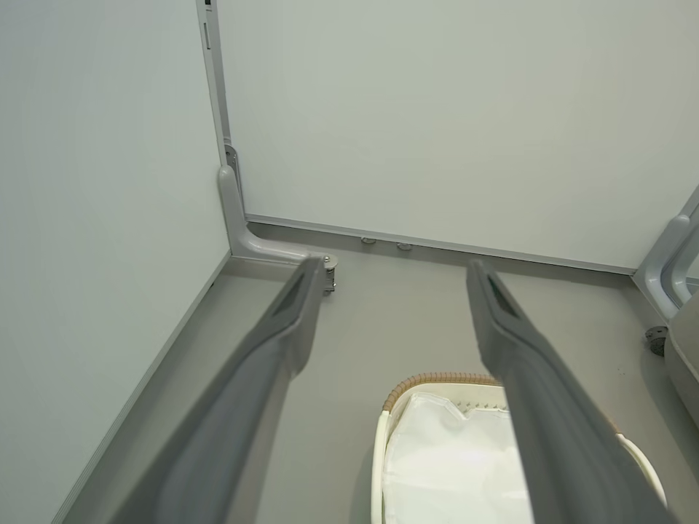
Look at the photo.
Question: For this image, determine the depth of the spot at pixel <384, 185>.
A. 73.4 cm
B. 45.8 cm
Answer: A. 73.4 cm

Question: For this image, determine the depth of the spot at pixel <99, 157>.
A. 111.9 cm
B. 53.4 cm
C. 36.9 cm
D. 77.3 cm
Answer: C. 36.9 cm

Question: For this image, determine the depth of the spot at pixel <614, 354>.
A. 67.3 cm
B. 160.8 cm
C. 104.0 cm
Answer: A. 67.3 cm

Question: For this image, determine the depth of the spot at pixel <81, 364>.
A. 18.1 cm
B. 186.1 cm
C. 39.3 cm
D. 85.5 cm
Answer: C. 39.3 cm

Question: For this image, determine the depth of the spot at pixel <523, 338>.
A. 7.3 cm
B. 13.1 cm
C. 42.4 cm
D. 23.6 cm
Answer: A. 7.3 cm

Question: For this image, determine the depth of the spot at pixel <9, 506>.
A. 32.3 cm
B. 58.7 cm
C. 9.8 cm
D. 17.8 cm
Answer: A. 32.3 cm

